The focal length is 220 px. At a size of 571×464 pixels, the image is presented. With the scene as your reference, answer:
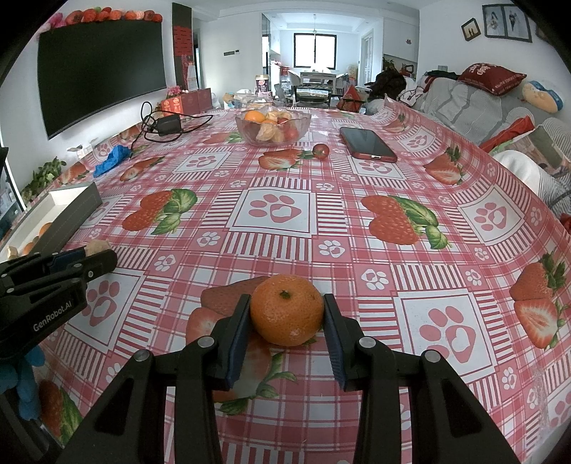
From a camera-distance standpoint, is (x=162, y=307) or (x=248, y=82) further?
(x=248, y=82)

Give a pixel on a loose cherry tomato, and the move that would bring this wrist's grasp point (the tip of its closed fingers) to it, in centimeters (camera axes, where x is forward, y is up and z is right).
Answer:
(321, 151), offset (14.3, 15.9, 4.3)

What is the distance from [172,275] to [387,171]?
0.929 ft

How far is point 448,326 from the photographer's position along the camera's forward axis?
0.360 feet

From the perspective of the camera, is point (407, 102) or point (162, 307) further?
point (407, 102)

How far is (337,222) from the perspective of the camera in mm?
187

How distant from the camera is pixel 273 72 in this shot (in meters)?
4.285

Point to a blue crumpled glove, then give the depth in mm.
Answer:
(112, 159), 331 mm

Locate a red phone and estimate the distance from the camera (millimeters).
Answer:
(367, 143), 329 millimeters

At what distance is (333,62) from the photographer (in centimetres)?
429.8

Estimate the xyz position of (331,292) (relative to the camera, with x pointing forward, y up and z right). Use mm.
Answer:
(136, -31, 28)

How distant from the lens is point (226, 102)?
97.1 cm

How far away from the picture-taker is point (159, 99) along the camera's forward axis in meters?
2.095

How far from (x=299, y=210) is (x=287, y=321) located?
0.412ft

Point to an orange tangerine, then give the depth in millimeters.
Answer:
[287,308], 96 millimeters

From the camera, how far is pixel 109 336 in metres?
0.102

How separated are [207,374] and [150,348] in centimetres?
7.1

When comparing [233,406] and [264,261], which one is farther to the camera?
[264,261]

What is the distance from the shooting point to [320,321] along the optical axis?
0.100 m

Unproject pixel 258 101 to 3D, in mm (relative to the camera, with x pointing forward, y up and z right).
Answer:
(893, 683, -139)

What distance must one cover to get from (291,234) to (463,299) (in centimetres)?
14.8
